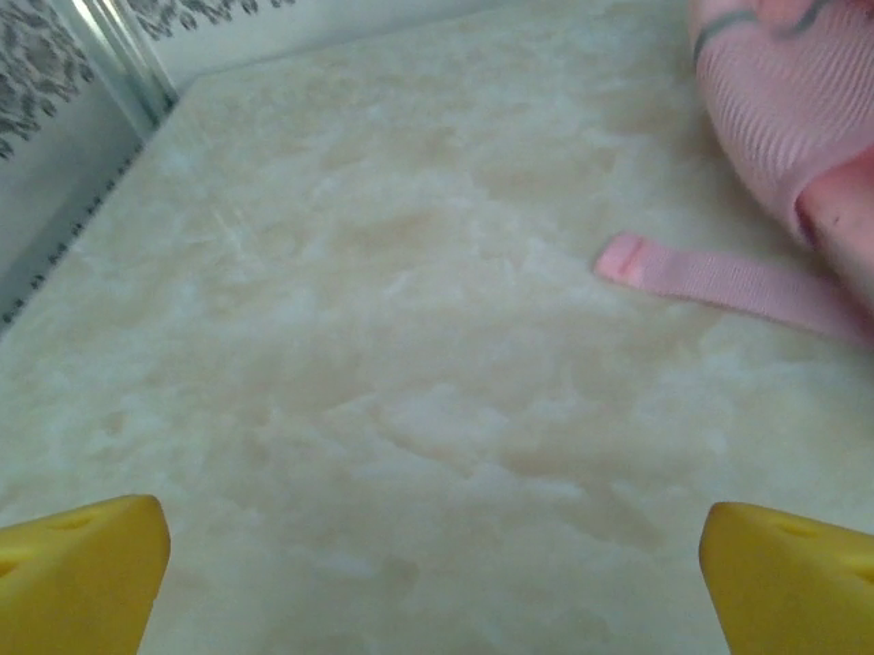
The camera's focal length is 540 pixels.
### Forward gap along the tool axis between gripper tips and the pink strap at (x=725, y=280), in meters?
I'd say 0.117 meters.

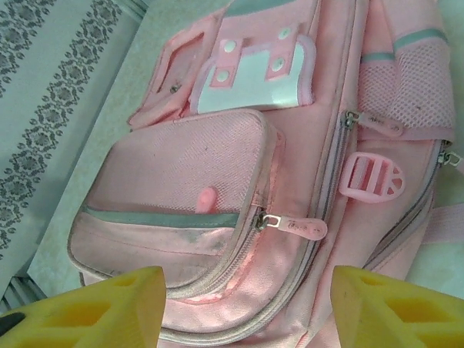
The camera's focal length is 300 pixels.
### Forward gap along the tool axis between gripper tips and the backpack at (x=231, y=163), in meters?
I'd say 0.125 meters.

